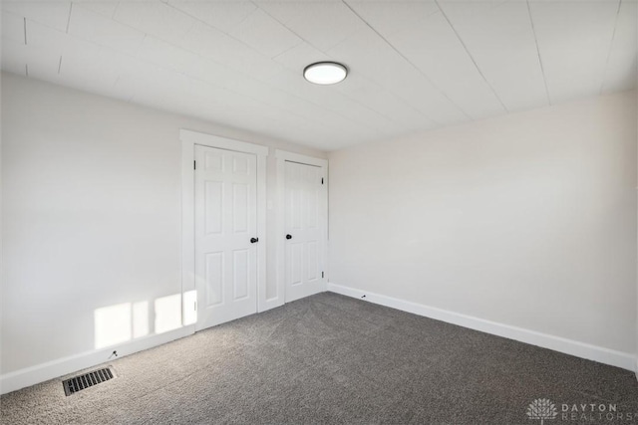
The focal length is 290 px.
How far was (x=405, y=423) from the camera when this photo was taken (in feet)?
5.84

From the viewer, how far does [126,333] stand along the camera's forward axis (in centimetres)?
263

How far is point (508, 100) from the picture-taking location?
2.62 m

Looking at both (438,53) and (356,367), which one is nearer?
(438,53)

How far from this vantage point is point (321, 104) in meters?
2.70

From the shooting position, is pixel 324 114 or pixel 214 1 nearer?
pixel 214 1

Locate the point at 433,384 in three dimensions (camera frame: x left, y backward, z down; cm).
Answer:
(-87, -218, 132)

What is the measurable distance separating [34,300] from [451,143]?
4.22 metres

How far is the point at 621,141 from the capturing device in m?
2.43

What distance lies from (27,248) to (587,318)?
15.4ft

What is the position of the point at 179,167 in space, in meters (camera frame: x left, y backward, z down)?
(1.47, -3.00, -0.47)

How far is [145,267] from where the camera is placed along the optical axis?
2.76 m

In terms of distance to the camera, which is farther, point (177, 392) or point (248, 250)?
point (248, 250)

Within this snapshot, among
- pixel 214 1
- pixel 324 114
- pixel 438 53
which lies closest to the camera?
pixel 214 1

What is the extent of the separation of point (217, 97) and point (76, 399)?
2547mm

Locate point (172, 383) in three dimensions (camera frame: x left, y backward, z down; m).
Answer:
(1.13, -2.20, 1.32)

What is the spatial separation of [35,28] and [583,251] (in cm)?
435

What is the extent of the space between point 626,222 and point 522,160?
944 millimetres

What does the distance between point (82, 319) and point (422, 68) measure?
3.37 m

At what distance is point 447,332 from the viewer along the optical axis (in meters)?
3.11

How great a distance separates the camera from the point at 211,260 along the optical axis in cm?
327

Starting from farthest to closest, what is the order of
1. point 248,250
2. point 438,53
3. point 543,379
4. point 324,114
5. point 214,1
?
point 248,250 → point 324,114 → point 543,379 → point 438,53 → point 214,1

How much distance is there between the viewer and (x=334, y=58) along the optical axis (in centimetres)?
191
